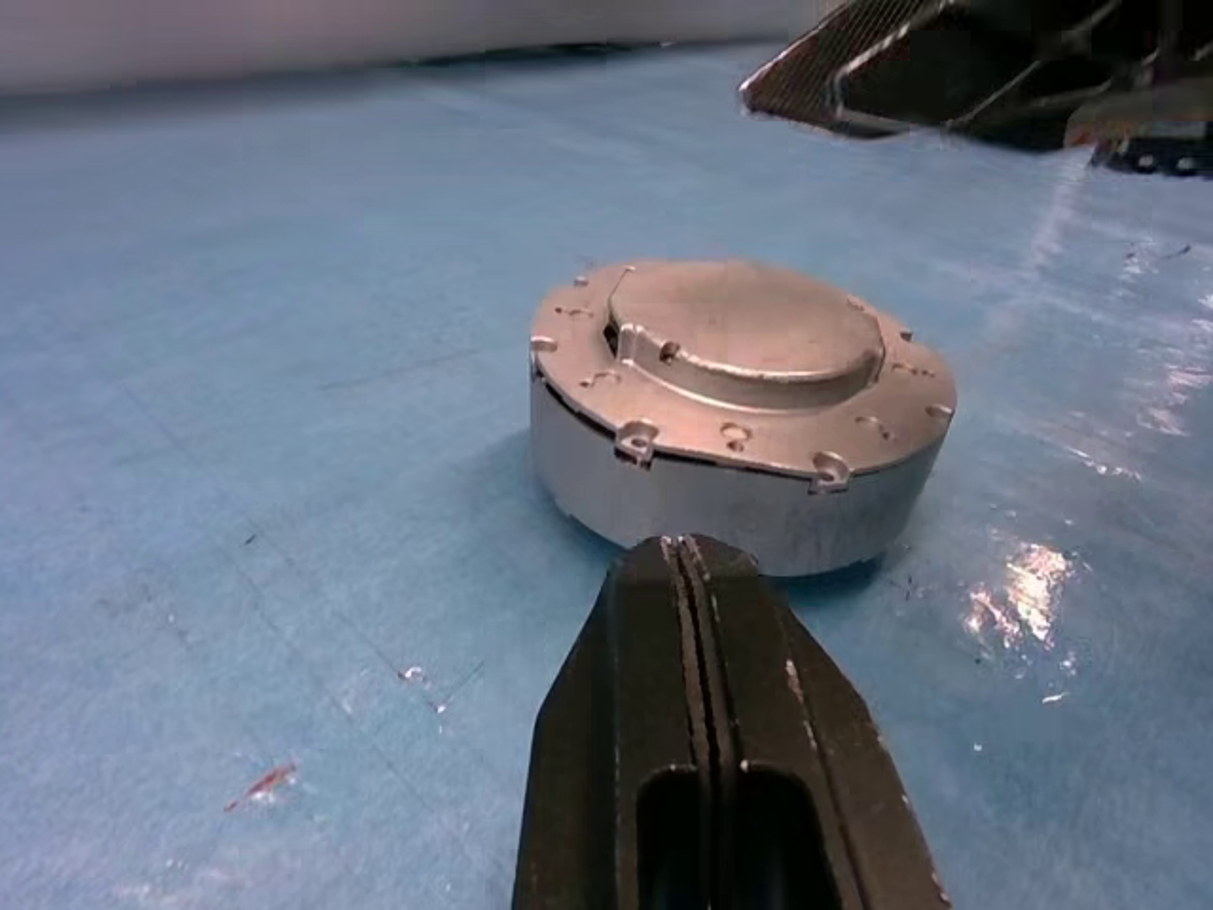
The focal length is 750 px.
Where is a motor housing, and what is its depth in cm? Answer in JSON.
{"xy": [740, 495], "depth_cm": 14.0}
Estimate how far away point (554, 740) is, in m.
0.067
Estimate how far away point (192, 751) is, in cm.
11.9
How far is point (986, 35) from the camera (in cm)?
13.2
